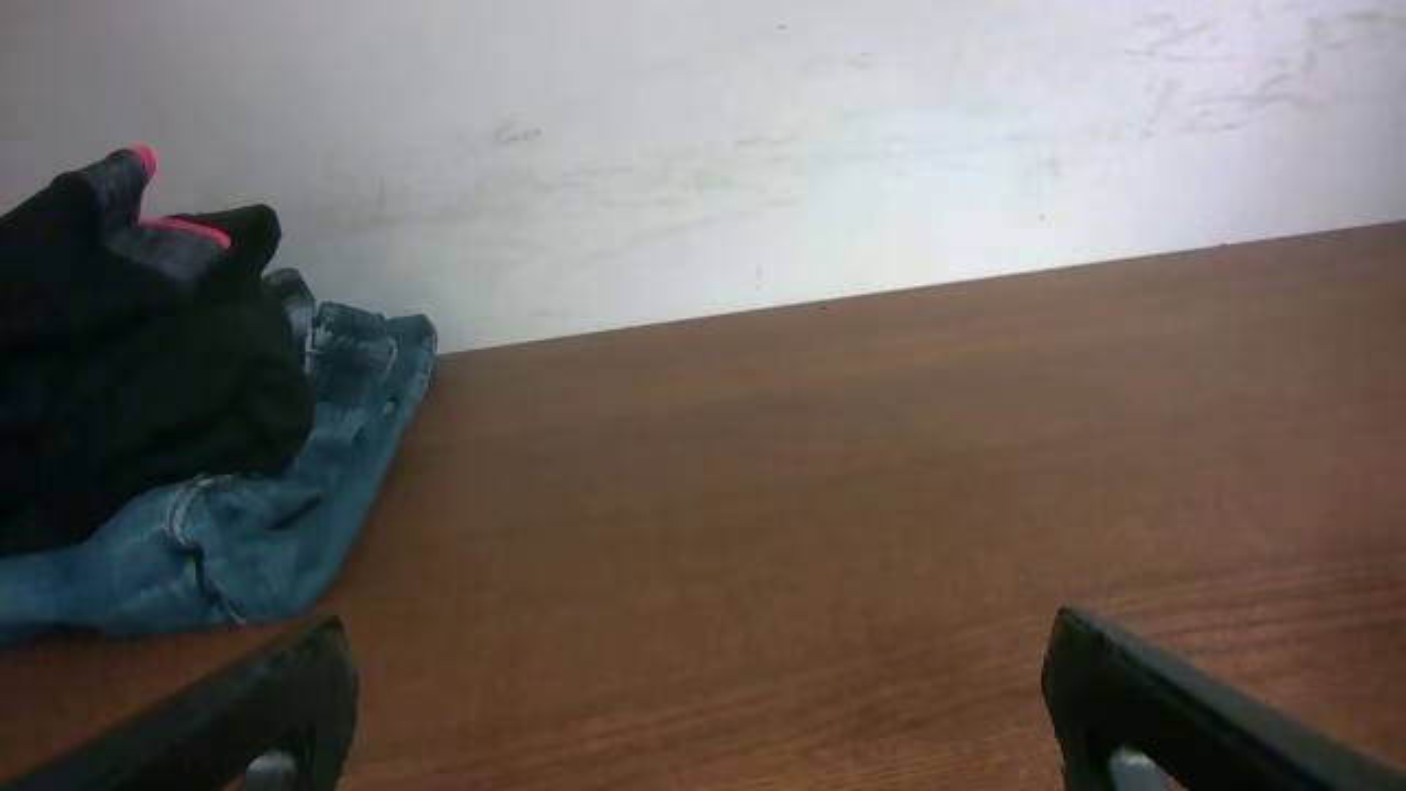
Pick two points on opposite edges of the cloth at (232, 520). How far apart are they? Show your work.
Actual size: about 27.9 cm
Edge pixels: (96, 630), (431, 363)
Apparent size = sqrt((431 - 96)^2 + (630 - 363)^2) = 428 px
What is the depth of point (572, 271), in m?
0.606
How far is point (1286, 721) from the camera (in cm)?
6.4
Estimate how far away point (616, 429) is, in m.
0.490
